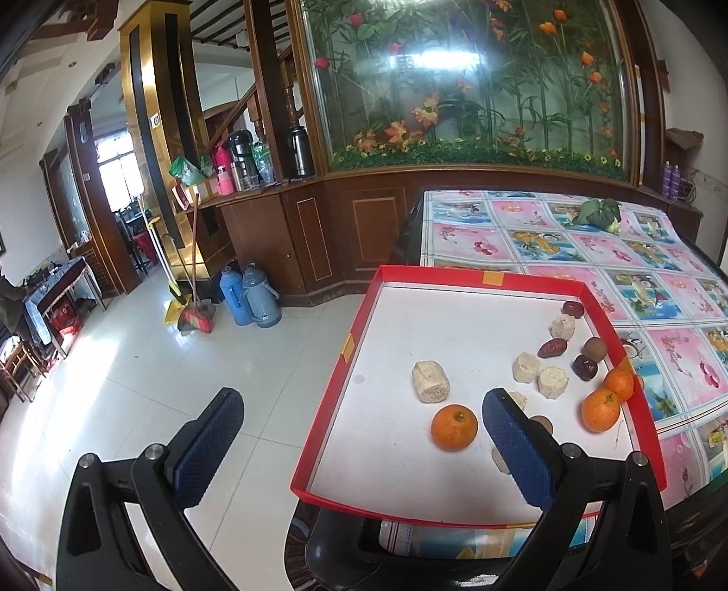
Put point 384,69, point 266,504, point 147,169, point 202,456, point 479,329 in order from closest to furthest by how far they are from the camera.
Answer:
point 202,456, point 479,329, point 266,504, point 384,69, point 147,169

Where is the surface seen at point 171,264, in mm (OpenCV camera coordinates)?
(-1459, -251, 1804)

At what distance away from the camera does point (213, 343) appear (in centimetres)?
155.2

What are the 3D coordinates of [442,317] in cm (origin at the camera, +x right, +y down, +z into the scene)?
(8.0, 2.2, 28.4)

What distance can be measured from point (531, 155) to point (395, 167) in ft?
2.324

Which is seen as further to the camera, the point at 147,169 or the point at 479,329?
the point at 147,169

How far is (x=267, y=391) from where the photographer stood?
3.978 feet

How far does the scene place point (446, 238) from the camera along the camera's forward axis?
18.03 inches

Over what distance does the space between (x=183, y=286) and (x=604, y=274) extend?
7.708 feet

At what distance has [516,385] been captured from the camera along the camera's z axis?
201 mm

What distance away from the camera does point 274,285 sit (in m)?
1.659

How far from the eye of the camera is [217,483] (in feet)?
2.671

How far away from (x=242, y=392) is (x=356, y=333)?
1.200 m

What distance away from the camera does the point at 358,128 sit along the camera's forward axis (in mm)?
1285

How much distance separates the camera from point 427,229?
487 millimetres

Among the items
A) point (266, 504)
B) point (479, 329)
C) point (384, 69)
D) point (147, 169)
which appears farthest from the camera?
point (147, 169)

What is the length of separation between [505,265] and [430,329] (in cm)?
19.4

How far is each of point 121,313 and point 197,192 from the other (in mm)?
1793

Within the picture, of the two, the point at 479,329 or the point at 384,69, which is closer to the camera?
the point at 479,329

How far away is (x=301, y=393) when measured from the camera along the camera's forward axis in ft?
3.891

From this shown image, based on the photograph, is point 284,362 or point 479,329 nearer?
point 479,329

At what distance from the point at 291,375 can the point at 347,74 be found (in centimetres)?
152.3

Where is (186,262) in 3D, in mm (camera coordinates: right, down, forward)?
(-1260, -247, 1752)
